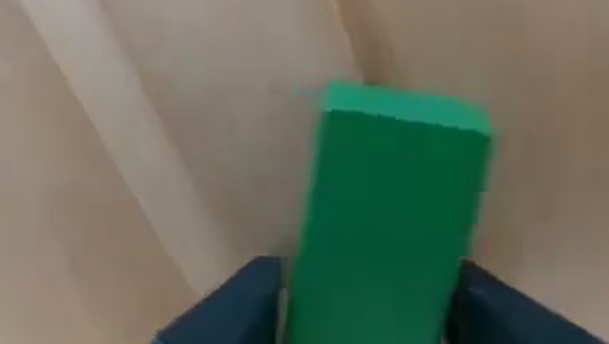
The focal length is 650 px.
the surface at (104, 97) depth from viewpoint (meters) ... 0.10
the surface at (44, 251) range from camera (meters) ... 0.11
the surface at (456, 131) depth (meters) ... 0.08
depth at the surface at (254, 77) (meters) ... 0.10
the surface at (444, 273) camera distance (meters) ... 0.08
distance from camera to the surface at (240, 93) (meters) ... 0.10
